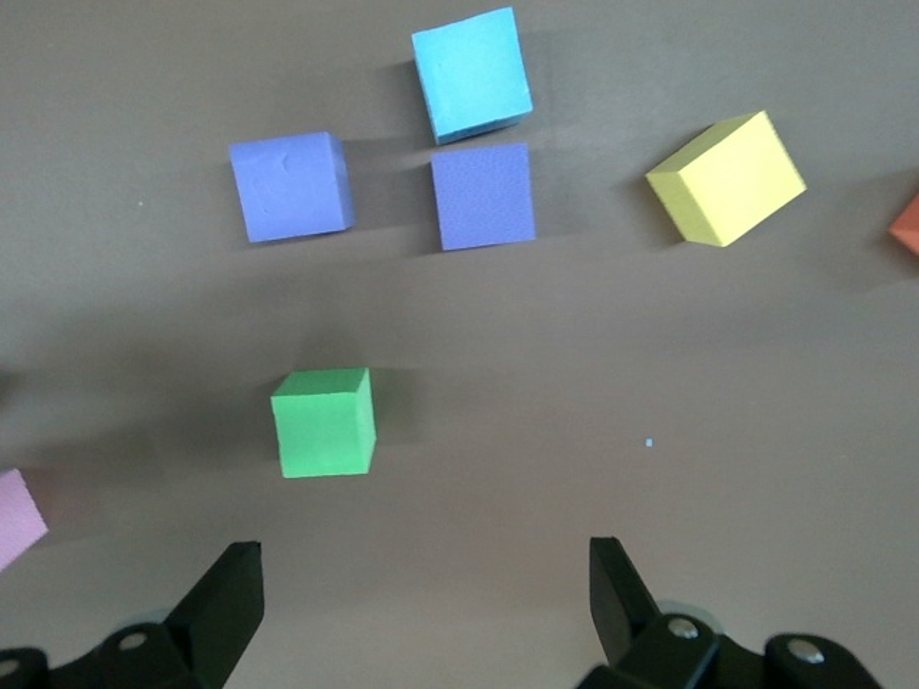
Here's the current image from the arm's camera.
Closer to the TCP: the purple block near column 483, row 193 or the blue block near column 470, row 61?
The purple block
Which way should I jog the tool to line it up with the green block near column 323, row 408, left or right?
Left
remaining gripper advance to the green block near column 323, row 408?
Around 21.7 cm
